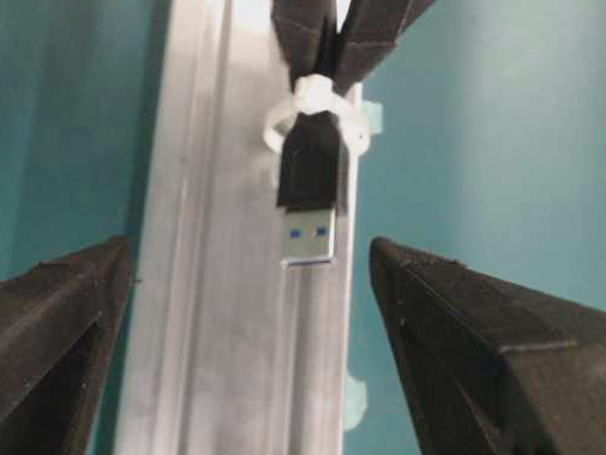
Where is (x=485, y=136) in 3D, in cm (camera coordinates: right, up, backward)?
(6.0, 3.0, -25.4)

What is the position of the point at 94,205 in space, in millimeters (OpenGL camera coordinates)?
(-65, 7, -237)

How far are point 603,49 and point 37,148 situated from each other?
19.3cm

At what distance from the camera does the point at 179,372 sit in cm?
20.4

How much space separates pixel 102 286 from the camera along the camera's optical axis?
0.429 ft

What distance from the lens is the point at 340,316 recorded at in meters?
0.213

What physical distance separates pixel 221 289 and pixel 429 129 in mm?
91

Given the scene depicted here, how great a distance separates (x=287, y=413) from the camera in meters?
0.204

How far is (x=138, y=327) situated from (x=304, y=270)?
0.048 m

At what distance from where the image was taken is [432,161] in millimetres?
251

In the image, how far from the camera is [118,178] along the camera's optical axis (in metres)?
0.240

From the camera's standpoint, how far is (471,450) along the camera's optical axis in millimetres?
116

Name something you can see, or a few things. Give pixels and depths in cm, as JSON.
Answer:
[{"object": "plug", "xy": [311, 192], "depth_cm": 15.2}]

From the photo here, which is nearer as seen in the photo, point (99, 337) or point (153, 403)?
point (99, 337)

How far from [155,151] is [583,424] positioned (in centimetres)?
16.4

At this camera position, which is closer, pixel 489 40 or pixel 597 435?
pixel 597 435

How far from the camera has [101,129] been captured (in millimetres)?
244

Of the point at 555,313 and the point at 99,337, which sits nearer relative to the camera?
the point at 555,313
